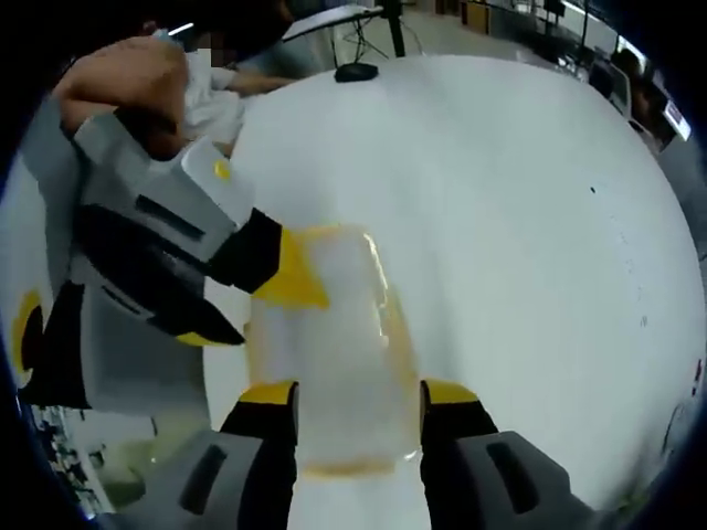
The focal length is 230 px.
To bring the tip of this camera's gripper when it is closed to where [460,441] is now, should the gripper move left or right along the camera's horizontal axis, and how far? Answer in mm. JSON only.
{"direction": "right", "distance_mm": 21}

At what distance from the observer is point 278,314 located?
0.24m

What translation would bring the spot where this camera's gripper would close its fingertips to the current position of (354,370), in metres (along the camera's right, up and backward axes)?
(-0.014, -0.036, -0.076)

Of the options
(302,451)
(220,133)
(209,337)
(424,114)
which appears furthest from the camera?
(220,133)

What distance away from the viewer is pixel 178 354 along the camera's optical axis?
9.20 inches

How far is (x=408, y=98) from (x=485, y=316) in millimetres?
367

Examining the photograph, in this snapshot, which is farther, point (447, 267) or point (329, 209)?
point (329, 209)

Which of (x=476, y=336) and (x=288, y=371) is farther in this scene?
(x=288, y=371)

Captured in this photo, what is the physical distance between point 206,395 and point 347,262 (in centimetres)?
25.8

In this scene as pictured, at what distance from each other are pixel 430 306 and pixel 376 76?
0.48 metres

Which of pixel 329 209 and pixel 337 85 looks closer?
pixel 329 209

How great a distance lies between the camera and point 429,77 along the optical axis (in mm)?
340

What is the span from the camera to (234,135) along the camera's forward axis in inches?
22.01

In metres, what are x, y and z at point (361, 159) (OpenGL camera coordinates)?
(0.006, 0.147, -0.284)

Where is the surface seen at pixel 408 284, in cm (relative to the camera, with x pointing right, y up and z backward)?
(4.9, -1.2, -21.9)

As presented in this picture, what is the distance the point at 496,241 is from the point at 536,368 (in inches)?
5.42

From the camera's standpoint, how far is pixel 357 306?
0.22 meters

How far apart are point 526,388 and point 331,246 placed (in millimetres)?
250

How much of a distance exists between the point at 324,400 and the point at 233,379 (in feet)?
0.37

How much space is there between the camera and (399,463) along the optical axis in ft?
0.53

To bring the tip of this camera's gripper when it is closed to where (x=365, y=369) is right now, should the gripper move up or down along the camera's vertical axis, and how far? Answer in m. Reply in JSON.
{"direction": "down", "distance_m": 0.035}

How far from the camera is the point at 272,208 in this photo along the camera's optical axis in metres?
0.29

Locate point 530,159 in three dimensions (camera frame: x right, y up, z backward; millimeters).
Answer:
(246, 158, -235)

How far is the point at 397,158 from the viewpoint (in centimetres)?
27.3

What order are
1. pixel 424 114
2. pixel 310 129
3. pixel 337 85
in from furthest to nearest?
1. pixel 337 85
2. pixel 310 129
3. pixel 424 114

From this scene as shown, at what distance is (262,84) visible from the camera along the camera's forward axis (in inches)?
25.00

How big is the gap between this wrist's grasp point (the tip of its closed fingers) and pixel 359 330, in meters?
0.09
